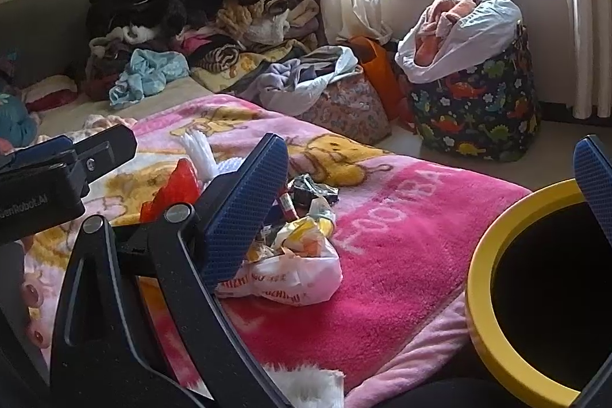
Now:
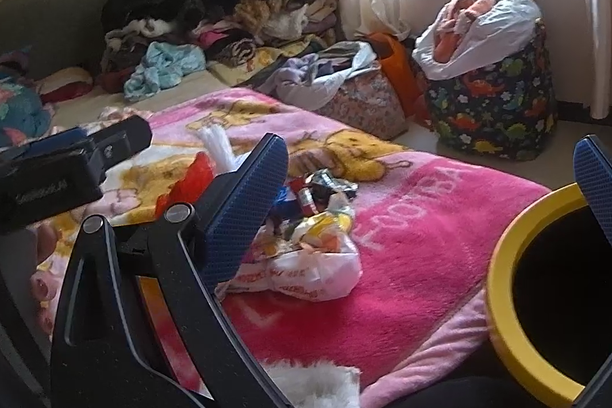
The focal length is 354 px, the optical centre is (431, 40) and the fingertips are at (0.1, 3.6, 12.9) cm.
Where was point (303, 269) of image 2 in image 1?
[284, 274]
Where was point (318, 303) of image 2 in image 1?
[301, 307]
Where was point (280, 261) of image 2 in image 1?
[262, 266]
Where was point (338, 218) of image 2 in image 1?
[319, 222]
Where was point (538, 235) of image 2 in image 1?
[518, 236]
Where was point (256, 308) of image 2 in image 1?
[239, 313]
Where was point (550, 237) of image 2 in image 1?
[529, 238]
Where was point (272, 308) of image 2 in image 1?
[256, 312]
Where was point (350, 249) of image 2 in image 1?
[330, 253]
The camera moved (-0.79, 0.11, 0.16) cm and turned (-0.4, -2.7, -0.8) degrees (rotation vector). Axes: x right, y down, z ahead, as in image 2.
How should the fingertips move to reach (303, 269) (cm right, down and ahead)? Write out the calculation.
Same point in image 1: (284, 274)
Lens distortion: too large to triangulate
Estimated depth ≈ 22.3 cm
Right of the camera ≈ -10.1 cm
Down from the camera ≈ 18.1 cm
From the fingertips = (right, down, depth) − fingertips = (-10.1, 18.1, 22.3) − (0.1, 3.6, 12.9) = (-10.2, 14.5, 9.4) cm
Between the fingers? no
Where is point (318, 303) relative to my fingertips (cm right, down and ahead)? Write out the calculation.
Same point in image 1: (301, 307)
Lens distortion: too large to triangulate
Estimated depth ≈ 22.7 cm
Right of the camera ≈ -9.6 cm
Down from the camera ≈ 22.3 cm
From the fingertips = (right, down, depth) − fingertips = (-9.6, 22.3, 22.7) − (0.1, 3.6, 12.9) = (-9.7, 18.7, 9.8) cm
Between the fingers? no
